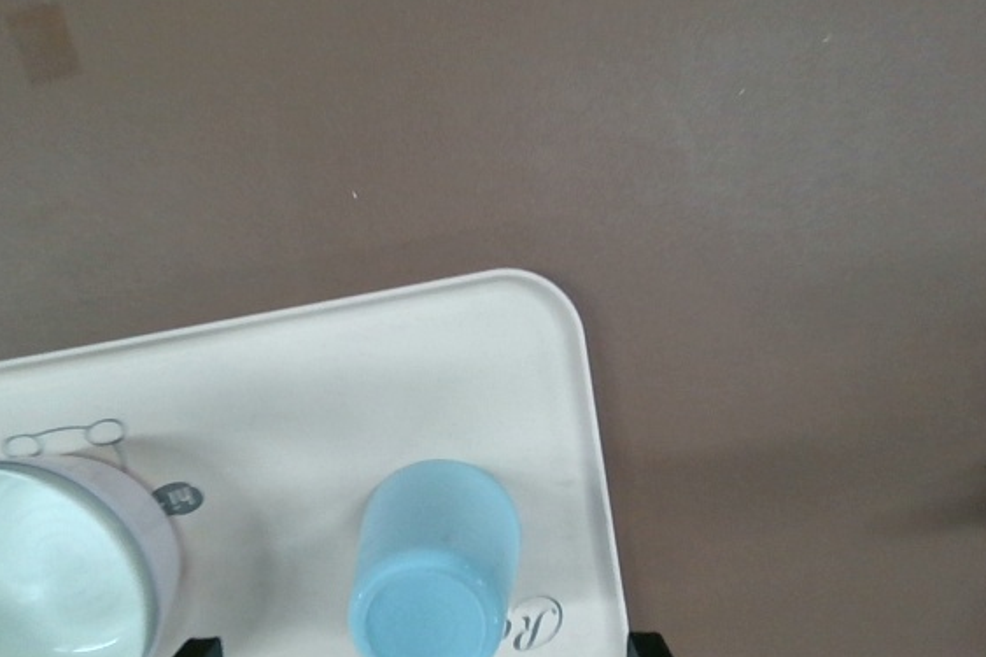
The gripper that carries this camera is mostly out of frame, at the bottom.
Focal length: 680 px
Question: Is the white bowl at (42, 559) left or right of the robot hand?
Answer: Left.

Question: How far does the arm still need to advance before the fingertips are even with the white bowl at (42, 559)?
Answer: 5.6in.

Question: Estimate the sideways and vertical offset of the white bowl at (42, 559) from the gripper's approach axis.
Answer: 7.3in to the left and 1.1in down.

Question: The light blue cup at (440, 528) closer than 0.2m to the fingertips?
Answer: Yes.

